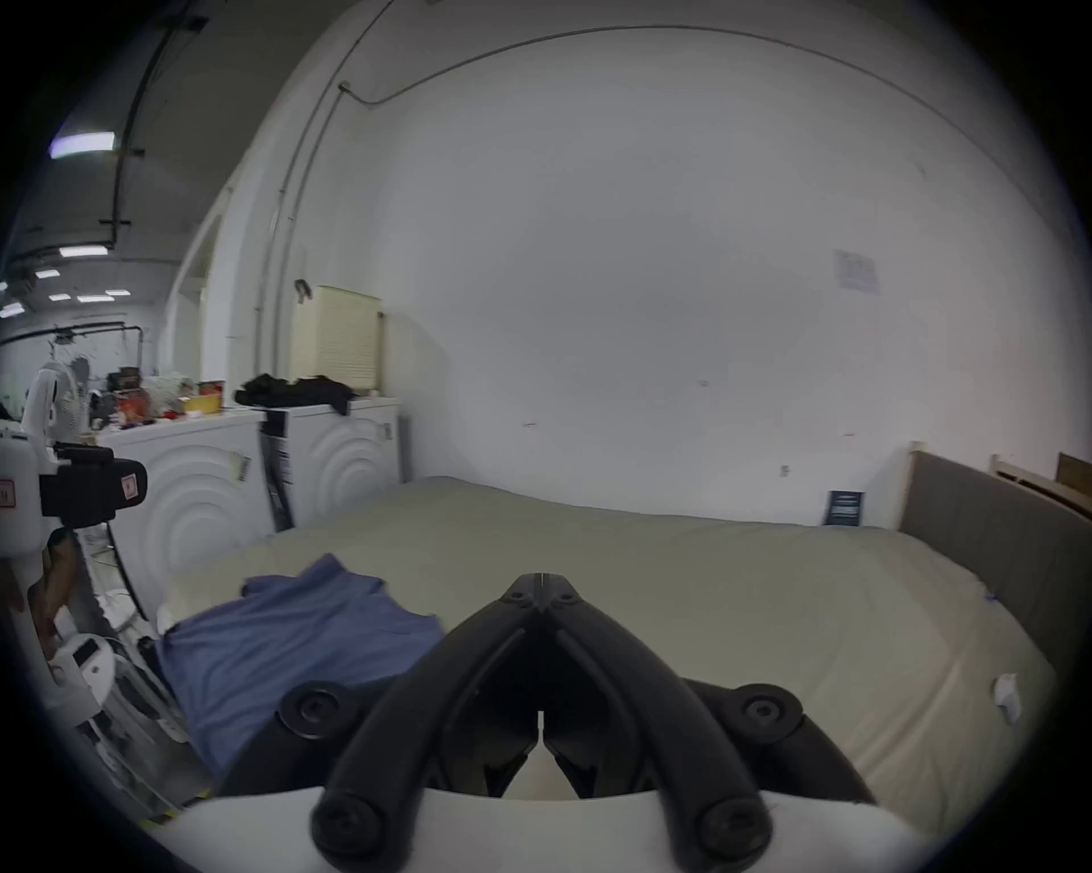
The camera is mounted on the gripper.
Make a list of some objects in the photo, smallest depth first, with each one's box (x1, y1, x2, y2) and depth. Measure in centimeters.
black cloth: [234, 373, 354, 415], 91.5 cm
white washing machine: [263, 397, 400, 527], 96.3 cm

